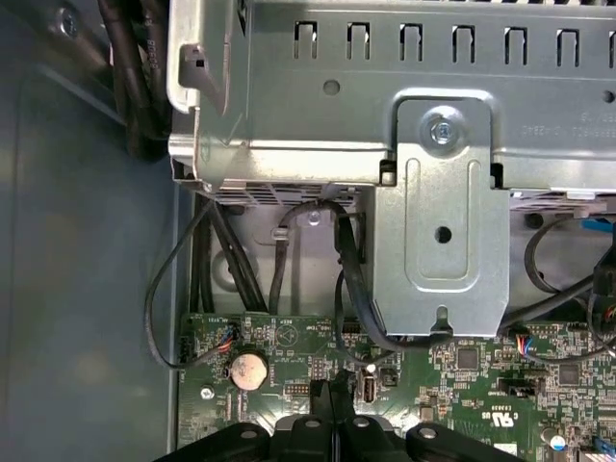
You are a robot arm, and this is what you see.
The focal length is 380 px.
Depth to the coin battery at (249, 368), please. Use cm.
about 20.9cm

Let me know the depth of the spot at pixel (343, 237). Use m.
about 0.154m

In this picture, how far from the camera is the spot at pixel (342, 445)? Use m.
about 0.110m

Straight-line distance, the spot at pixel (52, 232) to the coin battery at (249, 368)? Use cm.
about 13.1cm

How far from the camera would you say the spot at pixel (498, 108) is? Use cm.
about 13.6cm

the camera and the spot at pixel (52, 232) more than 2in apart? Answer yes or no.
yes

